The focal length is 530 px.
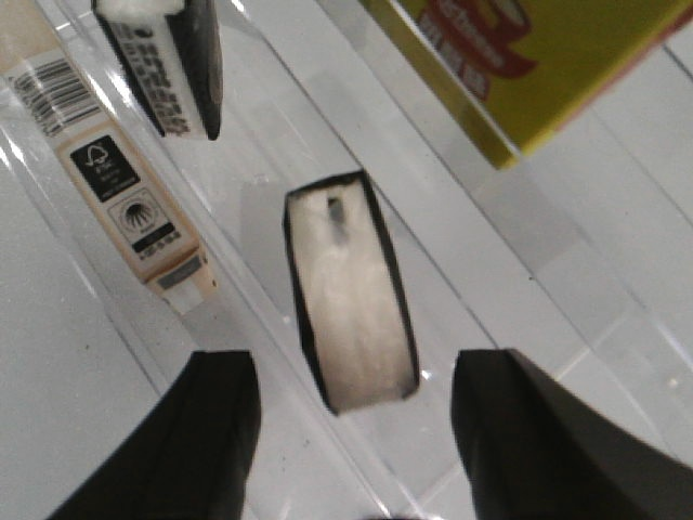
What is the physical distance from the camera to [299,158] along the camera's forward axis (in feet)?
0.978

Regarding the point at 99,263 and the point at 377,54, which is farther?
the point at 377,54

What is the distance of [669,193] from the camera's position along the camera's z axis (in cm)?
33.6

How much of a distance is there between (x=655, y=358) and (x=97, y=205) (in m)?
0.297

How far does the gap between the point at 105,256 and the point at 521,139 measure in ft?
0.697

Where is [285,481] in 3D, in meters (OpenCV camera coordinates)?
(-0.027, 0.111, 0.254)

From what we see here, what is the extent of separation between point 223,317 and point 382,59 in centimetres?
18.1

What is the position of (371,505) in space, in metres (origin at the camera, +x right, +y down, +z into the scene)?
(0.014, 0.124, 0.257)

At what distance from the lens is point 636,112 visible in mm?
348

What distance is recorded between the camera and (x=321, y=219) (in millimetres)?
132

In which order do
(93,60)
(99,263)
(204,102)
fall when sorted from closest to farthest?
(204,102), (99,263), (93,60)

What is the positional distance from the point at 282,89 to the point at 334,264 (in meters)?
0.204

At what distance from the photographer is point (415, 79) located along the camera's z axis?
1.067 ft

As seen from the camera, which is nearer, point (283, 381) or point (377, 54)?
point (283, 381)

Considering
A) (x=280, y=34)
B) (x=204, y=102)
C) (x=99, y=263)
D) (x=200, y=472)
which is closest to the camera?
(x=200, y=472)

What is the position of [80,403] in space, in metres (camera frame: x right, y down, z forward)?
(-0.122, 0.072, 0.249)

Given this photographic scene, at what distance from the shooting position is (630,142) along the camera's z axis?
13.41 inches

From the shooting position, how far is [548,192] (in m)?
0.321

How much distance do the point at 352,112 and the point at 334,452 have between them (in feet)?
0.611

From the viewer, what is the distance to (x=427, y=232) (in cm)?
30.0

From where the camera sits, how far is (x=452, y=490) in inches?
10.46

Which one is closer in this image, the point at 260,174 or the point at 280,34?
the point at 260,174

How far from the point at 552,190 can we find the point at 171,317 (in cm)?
22.9
